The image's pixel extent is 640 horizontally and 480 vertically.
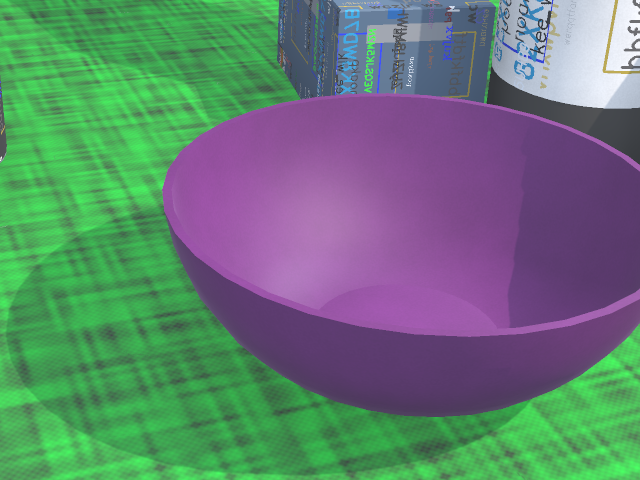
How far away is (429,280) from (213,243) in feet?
0.284

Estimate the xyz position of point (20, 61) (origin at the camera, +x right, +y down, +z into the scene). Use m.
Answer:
(-0.162, -0.096, 0.618)

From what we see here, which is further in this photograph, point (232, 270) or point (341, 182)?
point (341, 182)

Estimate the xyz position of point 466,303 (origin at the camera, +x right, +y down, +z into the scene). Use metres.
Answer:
(0.054, 0.023, 0.419)

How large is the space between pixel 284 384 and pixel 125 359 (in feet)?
0.180

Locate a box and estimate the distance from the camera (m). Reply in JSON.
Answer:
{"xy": [386, 47], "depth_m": 0.519}

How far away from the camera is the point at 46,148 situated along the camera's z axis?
526 mm

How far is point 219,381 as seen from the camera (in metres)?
0.378

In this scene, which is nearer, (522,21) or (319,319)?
(319,319)

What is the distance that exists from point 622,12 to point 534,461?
212 millimetres

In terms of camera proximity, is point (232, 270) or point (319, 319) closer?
point (319, 319)

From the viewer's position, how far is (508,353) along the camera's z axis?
0.307 metres

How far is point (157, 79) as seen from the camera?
605 millimetres

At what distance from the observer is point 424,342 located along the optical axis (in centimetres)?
30.2

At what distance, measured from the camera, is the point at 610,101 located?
493 mm

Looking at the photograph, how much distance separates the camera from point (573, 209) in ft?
1.376

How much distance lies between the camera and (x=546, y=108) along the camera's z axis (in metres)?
0.503

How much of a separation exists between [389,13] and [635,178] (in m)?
0.161
